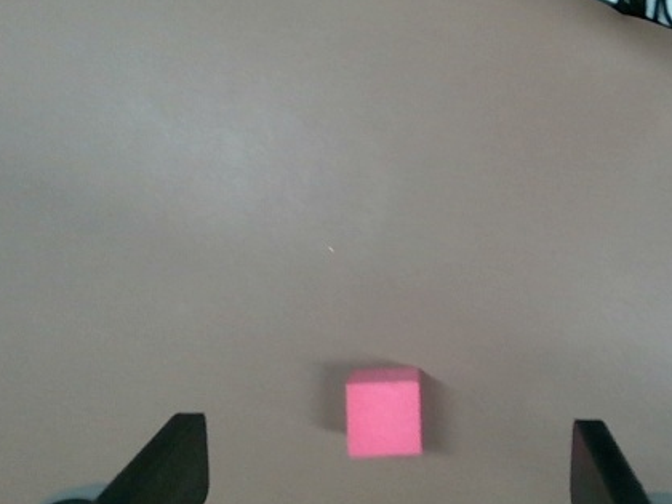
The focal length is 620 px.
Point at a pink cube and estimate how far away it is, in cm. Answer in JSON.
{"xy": [383, 396], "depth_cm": 50.2}
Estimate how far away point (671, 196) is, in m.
0.573
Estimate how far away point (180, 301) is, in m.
0.564
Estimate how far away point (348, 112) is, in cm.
57.6
